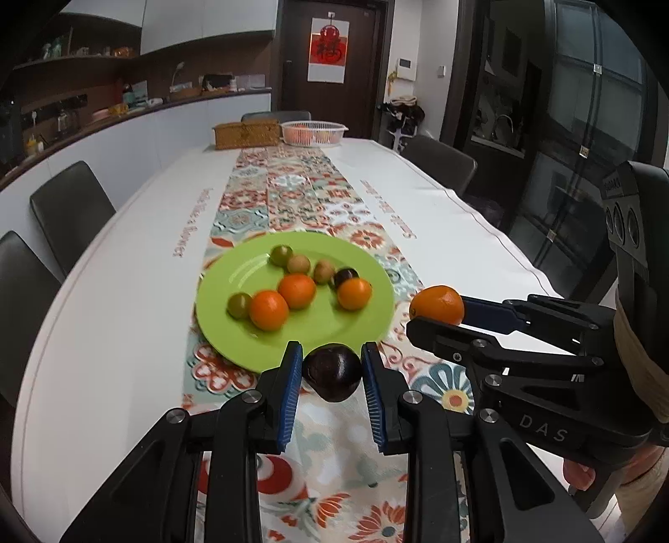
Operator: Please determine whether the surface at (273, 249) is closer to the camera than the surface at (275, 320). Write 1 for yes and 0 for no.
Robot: 0
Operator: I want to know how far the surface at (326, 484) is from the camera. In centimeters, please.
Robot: 15.2 cm
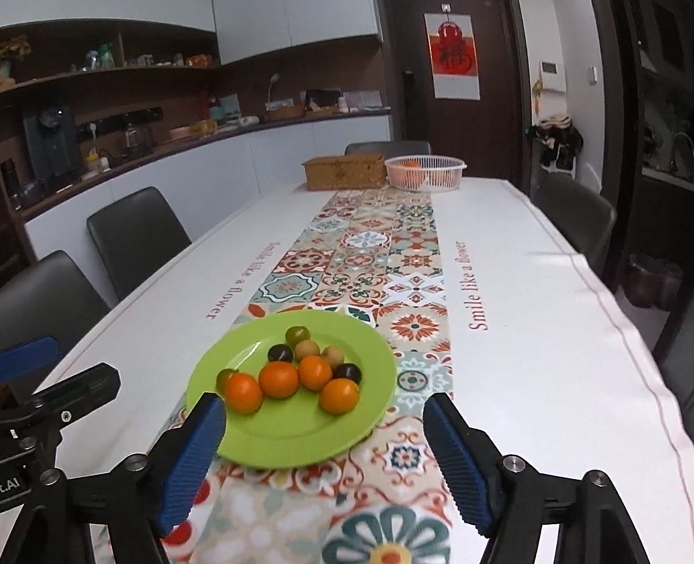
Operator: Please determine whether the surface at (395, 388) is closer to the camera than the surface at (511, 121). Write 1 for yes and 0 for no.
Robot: 1
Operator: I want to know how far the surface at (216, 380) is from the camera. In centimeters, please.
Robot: 31.4 cm
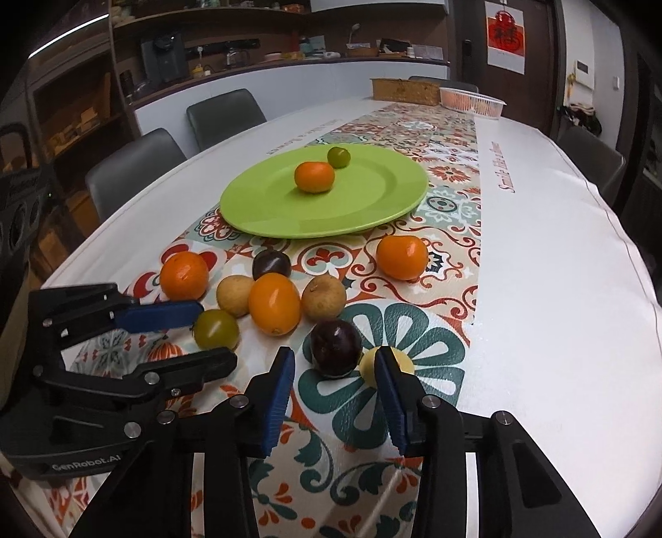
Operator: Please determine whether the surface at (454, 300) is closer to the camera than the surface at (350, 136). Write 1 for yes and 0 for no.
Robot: 1
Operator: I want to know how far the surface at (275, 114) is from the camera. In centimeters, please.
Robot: 123.1 cm
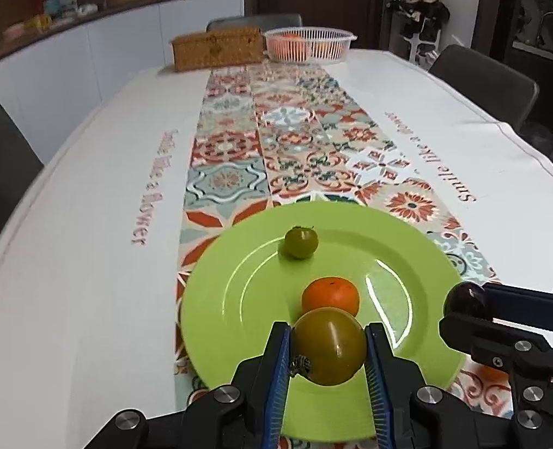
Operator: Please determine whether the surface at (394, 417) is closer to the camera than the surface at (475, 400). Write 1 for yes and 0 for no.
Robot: 1
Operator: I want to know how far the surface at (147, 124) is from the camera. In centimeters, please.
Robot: 58.1 cm
